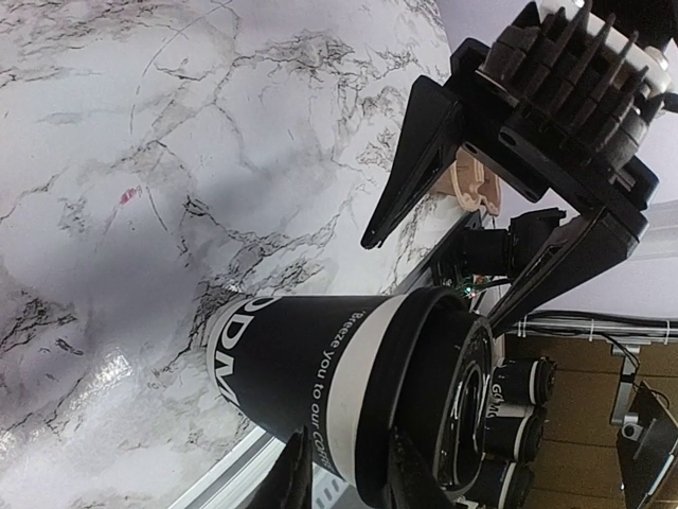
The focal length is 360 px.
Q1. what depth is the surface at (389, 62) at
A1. 32.0 cm.

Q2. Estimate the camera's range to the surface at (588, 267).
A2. 11.4 cm.

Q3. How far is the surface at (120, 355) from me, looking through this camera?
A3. 13.2 cm.

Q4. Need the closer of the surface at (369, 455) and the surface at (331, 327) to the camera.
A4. The surface at (369, 455).

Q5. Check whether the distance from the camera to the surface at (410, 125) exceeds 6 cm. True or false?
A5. True.

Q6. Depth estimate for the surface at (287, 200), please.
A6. 21.6 cm.

